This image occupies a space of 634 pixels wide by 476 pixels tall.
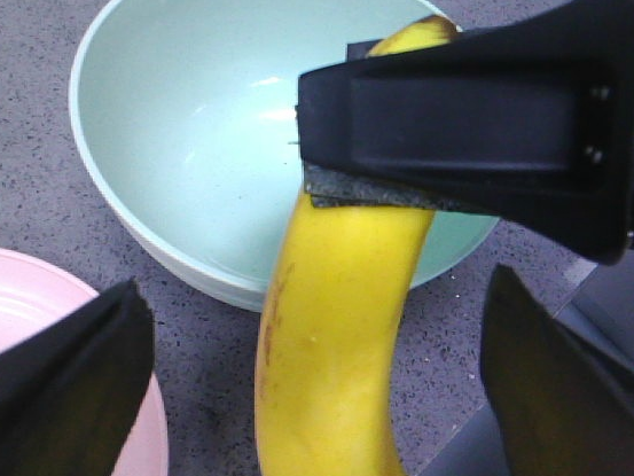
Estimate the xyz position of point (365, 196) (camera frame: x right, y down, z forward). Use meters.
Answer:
(0.011, -0.009, 0.128)

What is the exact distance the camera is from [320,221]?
13.9 centimetres

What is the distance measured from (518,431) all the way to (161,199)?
21.8cm

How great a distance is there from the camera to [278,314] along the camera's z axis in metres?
0.147

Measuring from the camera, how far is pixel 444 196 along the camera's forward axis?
11.3 centimetres

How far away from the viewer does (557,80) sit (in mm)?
100

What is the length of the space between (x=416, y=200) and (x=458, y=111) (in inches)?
0.91

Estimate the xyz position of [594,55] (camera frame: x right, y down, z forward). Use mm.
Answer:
(48, -32, 95)

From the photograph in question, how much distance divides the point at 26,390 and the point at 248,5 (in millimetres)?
267

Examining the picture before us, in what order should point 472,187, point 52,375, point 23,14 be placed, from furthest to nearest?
point 23,14 > point 472,187 > point 52,375

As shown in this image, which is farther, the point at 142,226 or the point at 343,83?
the point at 142,226

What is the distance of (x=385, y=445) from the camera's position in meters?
0.161

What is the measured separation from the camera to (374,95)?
0.379 ft

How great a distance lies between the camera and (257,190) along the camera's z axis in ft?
1.042

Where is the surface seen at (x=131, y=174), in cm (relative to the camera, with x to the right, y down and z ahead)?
(-8.6, -2.9, 26.4)

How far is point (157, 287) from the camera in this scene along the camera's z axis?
0.289 m

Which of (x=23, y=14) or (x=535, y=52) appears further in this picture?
(x=23, y=14)

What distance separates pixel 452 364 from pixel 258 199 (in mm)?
137

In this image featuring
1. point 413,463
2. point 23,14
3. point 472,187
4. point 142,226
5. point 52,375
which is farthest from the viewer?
point 23,14

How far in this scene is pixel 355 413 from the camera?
15.3cm

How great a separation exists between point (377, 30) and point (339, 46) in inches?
0.98

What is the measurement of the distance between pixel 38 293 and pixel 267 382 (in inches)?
6.21
